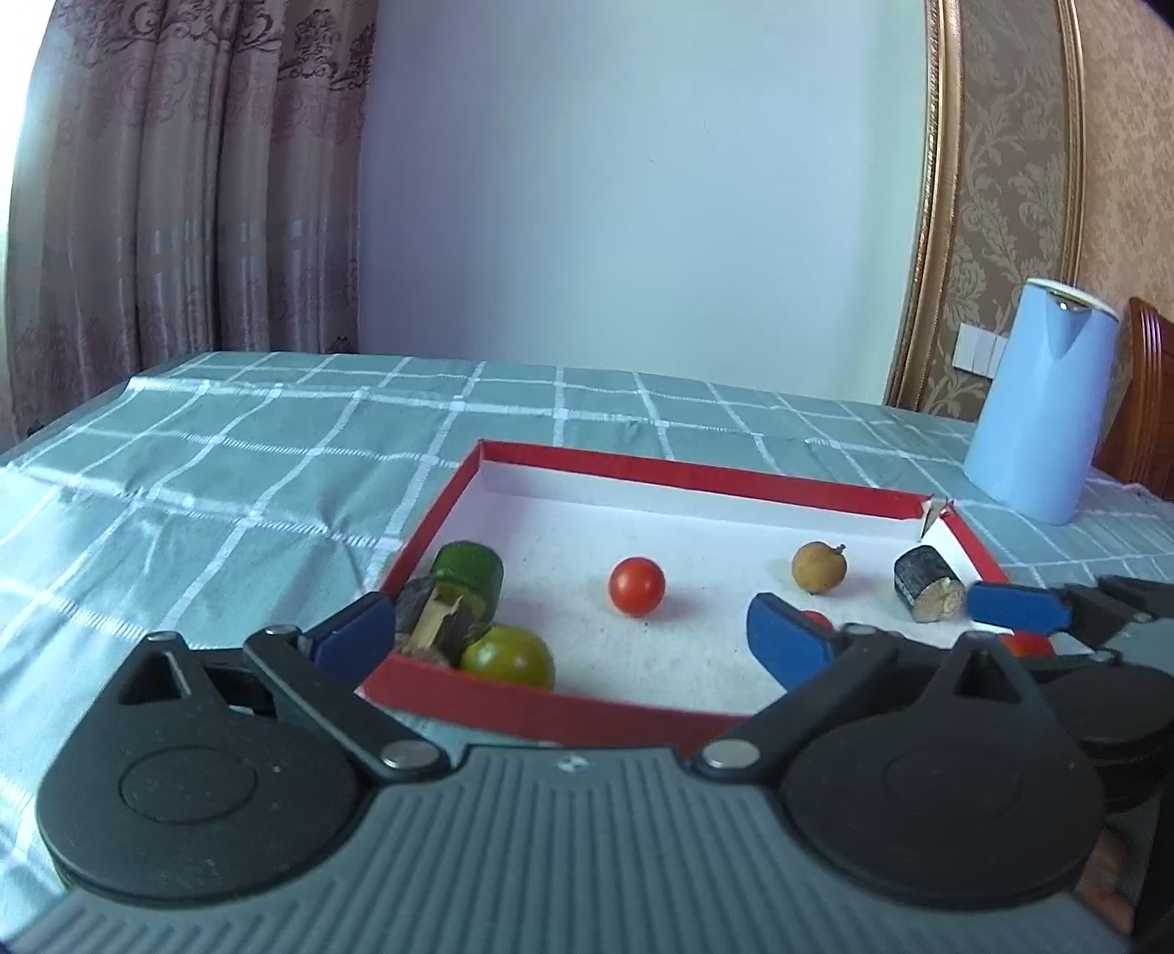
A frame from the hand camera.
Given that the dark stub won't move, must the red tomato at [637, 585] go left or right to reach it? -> right
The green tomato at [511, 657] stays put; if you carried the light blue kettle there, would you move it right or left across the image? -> left
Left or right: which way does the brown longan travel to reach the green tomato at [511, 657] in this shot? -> left
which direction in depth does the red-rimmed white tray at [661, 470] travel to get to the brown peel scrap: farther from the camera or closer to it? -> closer
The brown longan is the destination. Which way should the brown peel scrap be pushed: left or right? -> right
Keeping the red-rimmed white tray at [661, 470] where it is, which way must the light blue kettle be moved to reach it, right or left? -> left
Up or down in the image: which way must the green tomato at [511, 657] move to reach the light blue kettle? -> up
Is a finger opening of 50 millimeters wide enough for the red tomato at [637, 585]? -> yes
